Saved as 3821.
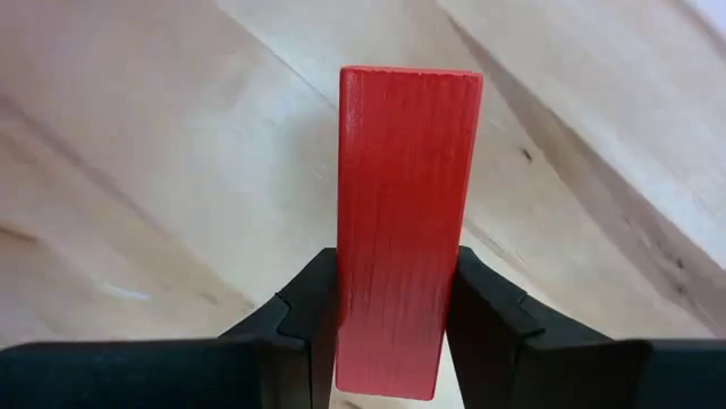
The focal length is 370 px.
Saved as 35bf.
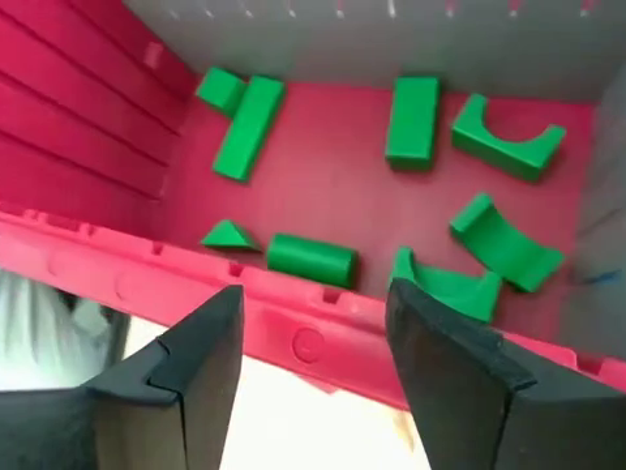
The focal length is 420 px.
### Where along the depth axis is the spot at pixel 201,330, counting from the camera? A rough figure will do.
Around 8 centimeters.

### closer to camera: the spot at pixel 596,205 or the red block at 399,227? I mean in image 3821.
Looks like the red block at 399,227.

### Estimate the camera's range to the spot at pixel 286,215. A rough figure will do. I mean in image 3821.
Roughly 15 centimeters from the viewpoint.

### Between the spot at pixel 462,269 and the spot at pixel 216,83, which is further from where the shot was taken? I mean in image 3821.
The spot at pixel 216,83, by depth.

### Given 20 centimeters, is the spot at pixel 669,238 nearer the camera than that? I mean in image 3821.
yes

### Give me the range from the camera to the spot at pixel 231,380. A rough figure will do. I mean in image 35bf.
It's roughly 9 centimeters from the lens.

